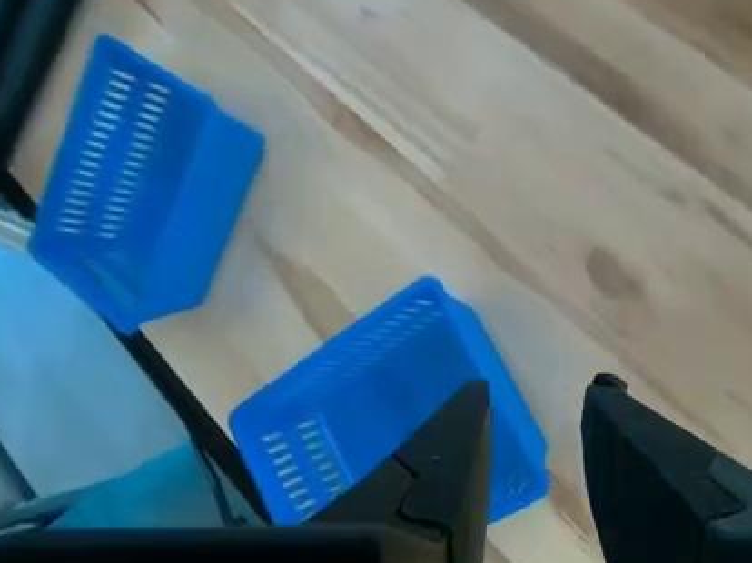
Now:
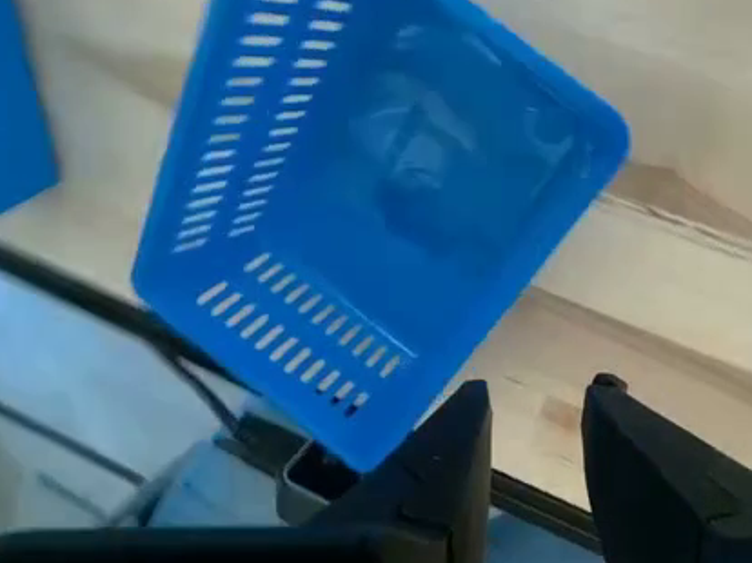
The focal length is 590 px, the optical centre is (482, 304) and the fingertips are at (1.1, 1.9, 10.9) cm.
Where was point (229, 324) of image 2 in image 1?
[275, 463]
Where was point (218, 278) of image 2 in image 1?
[279, 428]
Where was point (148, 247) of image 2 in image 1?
[256, 397]
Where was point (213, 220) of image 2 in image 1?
[299, 395]
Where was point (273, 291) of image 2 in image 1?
[307, 448]
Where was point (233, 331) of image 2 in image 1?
[275, 469]
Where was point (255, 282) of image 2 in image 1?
[299, 438]
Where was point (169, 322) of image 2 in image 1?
[241, 448]
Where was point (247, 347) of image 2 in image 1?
[278, 484]
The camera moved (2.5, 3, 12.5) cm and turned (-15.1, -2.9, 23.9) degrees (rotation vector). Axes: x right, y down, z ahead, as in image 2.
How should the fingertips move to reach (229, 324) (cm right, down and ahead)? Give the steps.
Same point in image 1: (275, 463)
Lens distortion: small
With the camera's turn undone = (275, 463) rotated by (15.1, 2.9, -23.9) degrees = (362, 366)
Disparity in x = 362 - 229 = 133 px
Pixels from centre = 362 - 482 = -120 px
Depth = (focal length * move right - pixels from centre * move ahead) / disparity = (590 * 2.5 - (-120) * 12.5) / 133 = (1475 - (-1500)) / 133 = 2975 / 133 = 22.4 cm
Right of the camera = (x - centre x) * depth / focal length = (229 - 482) * 22.4 / 590 = -9.6 cm
Down from the camera = (y - centre y) * depth / focal length = (324 - 304) * 22.4 / 590 = 0.8 cm
From the fingertips = (right, down, depth) - fingertips = (-9.6, 0.8, 22.4) - (1.1, 1.9, 10.9) = (-10.7, -1.1, 11.5) cm
Would closing now pinch that exact spot? no
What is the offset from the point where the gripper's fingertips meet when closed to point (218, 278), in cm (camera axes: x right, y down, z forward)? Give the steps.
Same point in image 1: (279, 428)
Lens distortion: small
With the camera's turn undone = (279, 428) rotated by (15.1, 2.9, -23.9) degrees = (351, 336)
Disparity in x = 351 - 218 = 133 px
Pixels from centre = 351 - 482 = -131 px
Depth = (focal length * move right - pixels from centre * move ahead) / disparity = (590 * 2.5 - (-131) * 12.5) / 133 = (1475 - (-1637.5)) / 133 = 3112.5 / 133 = 23.4 cm
Right of the camera = (x - centre x) * depth / focal length = (218 - 482) * 23.4 / 590 = -10.5 cm
Down from the camera = (y - centre y) * depth / focal length = (278 - 304) * 23.4 / 590 = -1.0 cm
From the fingertips = (right, down, depth) - fingertips = (-10.5, -1.0, 23.4) - (1.1, 1.9, 10.9) = (-11.6, -2.9, 12.5) cm
Would closing now pinch that exact spot? no
